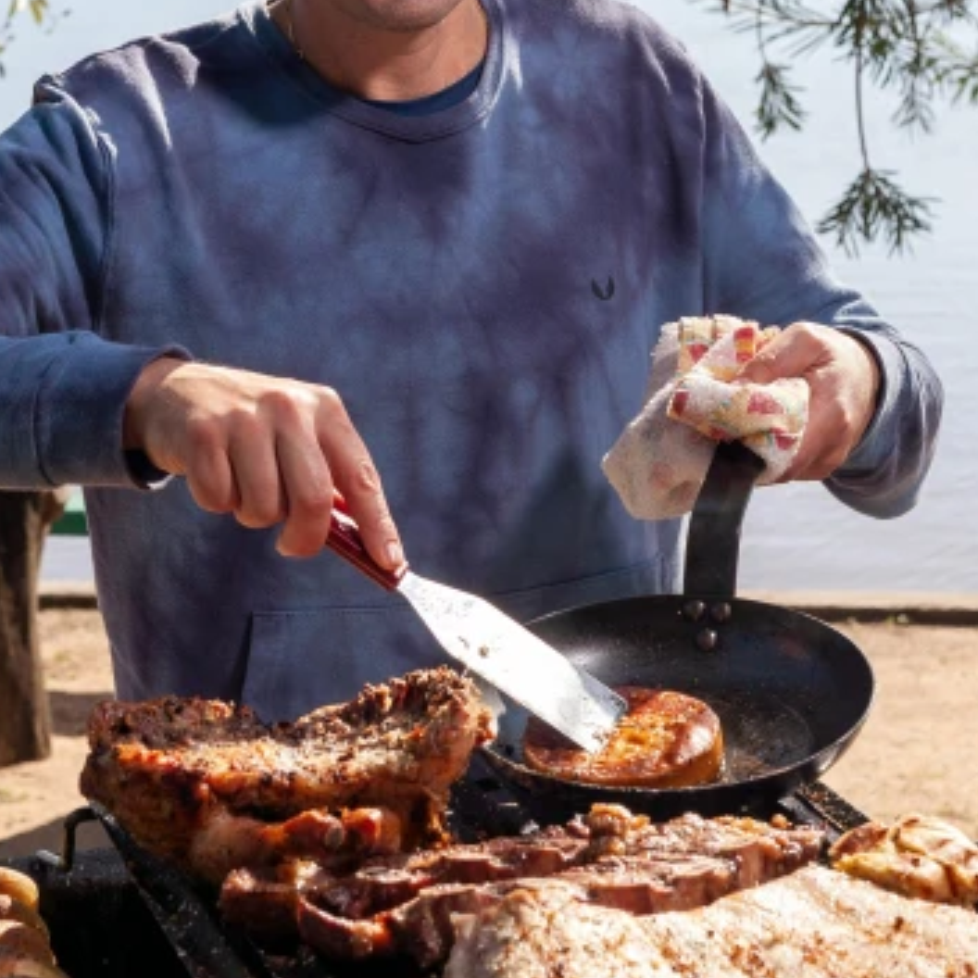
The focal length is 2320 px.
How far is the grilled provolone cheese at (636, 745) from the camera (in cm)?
248.8
